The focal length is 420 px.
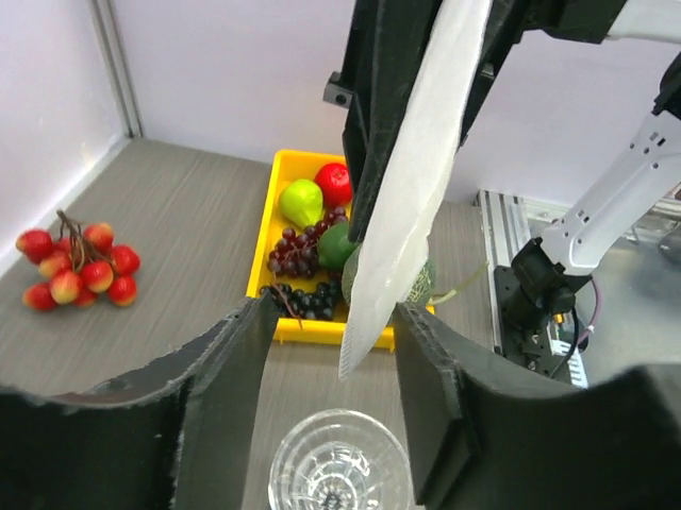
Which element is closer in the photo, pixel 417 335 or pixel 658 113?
pixel 417 335

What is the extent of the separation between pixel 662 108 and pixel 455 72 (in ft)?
1.31

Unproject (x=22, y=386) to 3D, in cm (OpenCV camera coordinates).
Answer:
(-37.2, 15.1, 48.2)

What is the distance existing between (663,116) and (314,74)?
52.4 centimetres

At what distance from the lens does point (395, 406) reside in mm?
524

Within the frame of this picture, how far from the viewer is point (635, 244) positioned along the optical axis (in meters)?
0.80

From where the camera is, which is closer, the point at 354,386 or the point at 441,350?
the point at 441,350

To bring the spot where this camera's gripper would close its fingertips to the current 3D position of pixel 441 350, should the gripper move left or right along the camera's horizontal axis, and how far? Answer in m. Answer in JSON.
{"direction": "right", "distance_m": 0.026}

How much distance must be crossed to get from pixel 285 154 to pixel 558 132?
1.614 ft

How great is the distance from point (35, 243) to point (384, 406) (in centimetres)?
47.2

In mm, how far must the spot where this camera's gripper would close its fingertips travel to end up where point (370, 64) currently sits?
112

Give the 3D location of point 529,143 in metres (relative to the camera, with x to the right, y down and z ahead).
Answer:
(0.349, -0.211, 0.771)

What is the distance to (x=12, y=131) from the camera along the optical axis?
1.925 ft

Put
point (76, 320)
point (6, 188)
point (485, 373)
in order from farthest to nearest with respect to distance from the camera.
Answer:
1. point (6, 188)
2. point (76, 320)
3. point (485, 373)

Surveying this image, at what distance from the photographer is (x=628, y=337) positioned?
646 millimetres

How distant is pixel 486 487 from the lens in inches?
2.61

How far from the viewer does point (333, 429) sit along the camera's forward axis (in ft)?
1.12

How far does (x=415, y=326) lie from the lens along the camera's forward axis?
111mm

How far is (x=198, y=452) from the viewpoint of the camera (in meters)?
0.07

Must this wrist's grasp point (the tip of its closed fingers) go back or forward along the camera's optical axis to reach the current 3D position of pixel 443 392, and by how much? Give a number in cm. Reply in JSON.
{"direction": "back", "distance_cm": 6.8}

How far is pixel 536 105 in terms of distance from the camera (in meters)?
0.72

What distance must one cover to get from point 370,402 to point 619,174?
383mm

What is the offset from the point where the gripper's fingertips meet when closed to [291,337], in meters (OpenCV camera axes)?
(-0.063, 0.087, 0.401)

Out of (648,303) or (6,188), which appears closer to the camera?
(6,188)

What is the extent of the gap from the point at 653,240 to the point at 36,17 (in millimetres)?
1117

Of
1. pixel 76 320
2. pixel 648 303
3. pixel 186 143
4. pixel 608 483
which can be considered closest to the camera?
pixel 608 483

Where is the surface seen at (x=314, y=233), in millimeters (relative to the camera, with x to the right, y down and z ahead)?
(-41, -36, 634)
